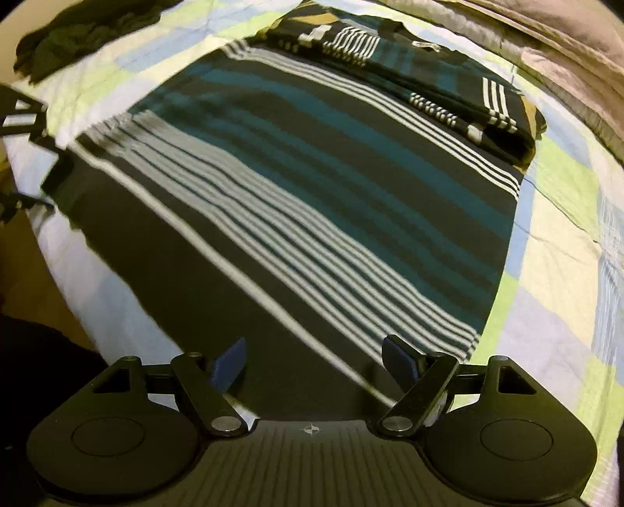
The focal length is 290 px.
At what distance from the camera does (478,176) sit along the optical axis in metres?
0.268

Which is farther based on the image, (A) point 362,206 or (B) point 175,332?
(A) point 362,206

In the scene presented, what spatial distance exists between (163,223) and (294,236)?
0.109 meters

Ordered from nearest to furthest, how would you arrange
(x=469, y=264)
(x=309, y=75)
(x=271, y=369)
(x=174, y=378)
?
(x=174, y=378), (x=271, y=369), (x=469, y=264), (x=309, y=75)

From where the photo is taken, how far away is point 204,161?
0.797 ft

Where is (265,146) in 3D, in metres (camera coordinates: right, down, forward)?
(-0.043, -0.120, 0.262)

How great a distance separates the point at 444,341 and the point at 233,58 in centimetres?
43.2

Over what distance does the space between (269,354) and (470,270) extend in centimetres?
18.6

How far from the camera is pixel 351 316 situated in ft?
0.669

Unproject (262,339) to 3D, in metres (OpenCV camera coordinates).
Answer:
(-0.032, 0.046, 0.191)

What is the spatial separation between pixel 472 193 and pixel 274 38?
1.158 ft

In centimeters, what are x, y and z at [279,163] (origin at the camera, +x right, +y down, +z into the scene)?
(-2.8, -9.8, 25.3)

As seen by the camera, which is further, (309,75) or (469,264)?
(309,75)

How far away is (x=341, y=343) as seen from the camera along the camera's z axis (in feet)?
0.641

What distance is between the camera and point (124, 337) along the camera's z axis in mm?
185

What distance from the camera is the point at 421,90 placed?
11.50 inches

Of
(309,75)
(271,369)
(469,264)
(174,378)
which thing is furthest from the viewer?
(309,75)

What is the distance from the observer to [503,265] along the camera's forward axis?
23.8cm

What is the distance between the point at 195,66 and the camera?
0.314 m

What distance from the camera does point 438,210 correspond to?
0.252 meters

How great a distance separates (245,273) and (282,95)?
0.217 m
